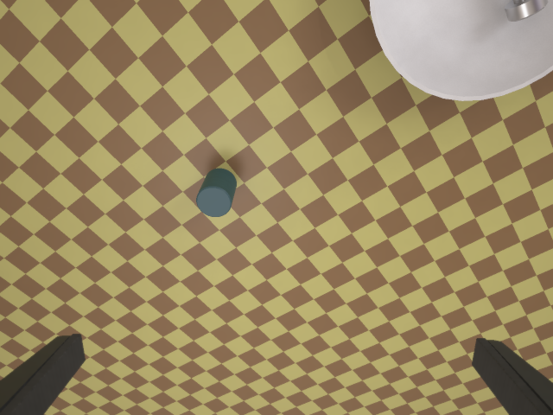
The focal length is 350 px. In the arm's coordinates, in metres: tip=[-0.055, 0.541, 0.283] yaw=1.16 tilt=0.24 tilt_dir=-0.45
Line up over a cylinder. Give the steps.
Cylinder: pixel (217, 193)
Spot straight below the gripper: (282, 114)
Offset right in the picture ≈ -0.053 m
Offset up in the picture ≈ -0.056 m
Picture right, in the arm's axes = (cos(yaw), sin(yaw)) = (cos(1.16), sin(1.16)) = (0.399, 0.917)
Picture up, in the arm's axes = (-sin(yaw), cos(yaw)) = (-0.917, 0.399)
Move = offset right · picture right + offset up · picture up = -0.053 · (0.399, 0.917) + (-0.056) · (-0.917, 0.399) = (0.030, -0.071) m
Goal = tip + move = (-0.055, 0.541) + (0.030, -0.071) = (-0.025, 0.470) m
Distance to move = √(0.030² + (-0.071)²) = 0.077 m
Lined up before the move (within 0.02 m)? 0.077 ≥ 0.02, so no
